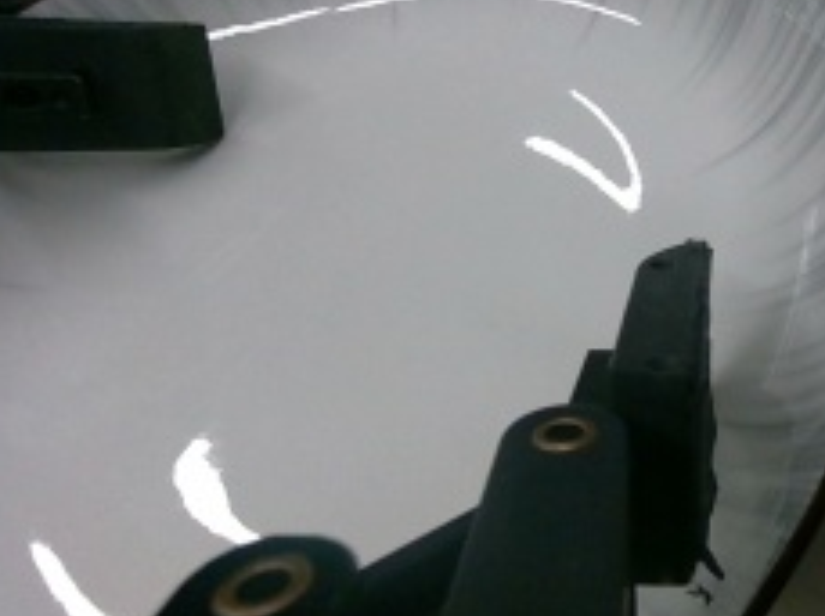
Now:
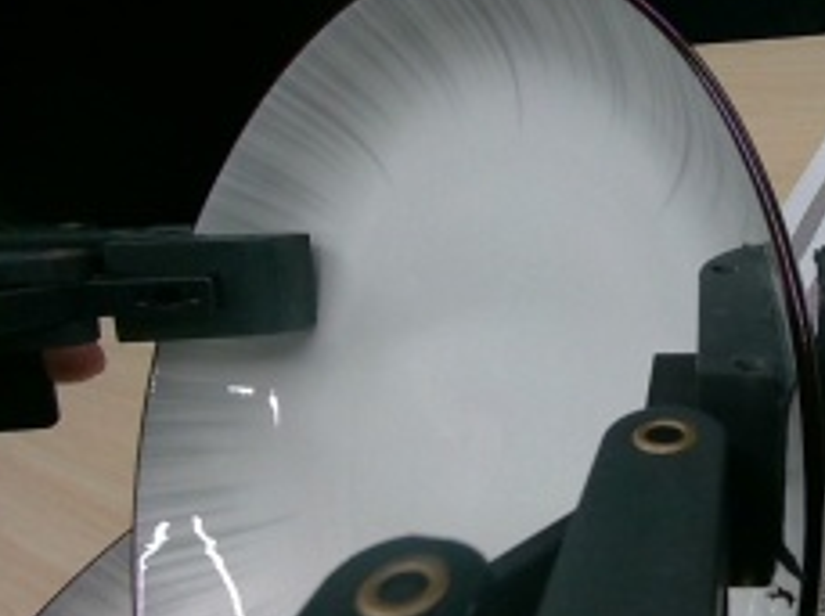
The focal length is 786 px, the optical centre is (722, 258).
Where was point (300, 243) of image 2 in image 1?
moved
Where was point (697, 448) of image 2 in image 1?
on the gripper
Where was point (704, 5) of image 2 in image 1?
out of view
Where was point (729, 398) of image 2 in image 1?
on the gripper
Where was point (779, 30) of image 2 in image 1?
out of view
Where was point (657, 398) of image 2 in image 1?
on the gripper
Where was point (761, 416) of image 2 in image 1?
on the gripper
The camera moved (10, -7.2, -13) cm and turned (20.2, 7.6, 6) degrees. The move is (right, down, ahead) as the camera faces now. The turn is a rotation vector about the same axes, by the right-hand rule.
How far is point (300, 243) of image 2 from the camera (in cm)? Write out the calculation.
Match in image 1: it moved, so can't triangulate
Depth: about 18.6 cm
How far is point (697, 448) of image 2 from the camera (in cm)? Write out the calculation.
Match in image 1: it moves with the camera, so can't triangulate
Depth: about 6.7 cm
